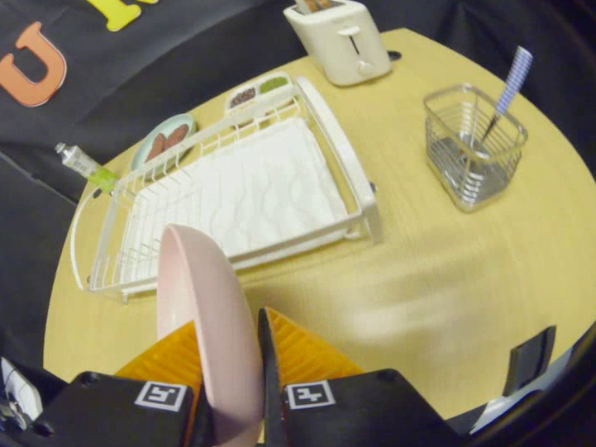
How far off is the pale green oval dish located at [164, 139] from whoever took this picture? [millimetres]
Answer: 593 millimetres.
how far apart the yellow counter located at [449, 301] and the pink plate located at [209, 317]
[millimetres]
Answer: 226 millimetres.
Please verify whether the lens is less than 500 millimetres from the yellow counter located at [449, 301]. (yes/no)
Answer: Yes.
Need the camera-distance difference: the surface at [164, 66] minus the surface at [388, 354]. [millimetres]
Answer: 327 millimetres.
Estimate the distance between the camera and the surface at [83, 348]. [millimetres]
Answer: 334 millimetres.
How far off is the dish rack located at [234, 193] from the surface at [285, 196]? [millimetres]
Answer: 87 millimetres.
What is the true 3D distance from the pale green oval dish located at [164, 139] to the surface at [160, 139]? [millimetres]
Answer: 12 millimetres.
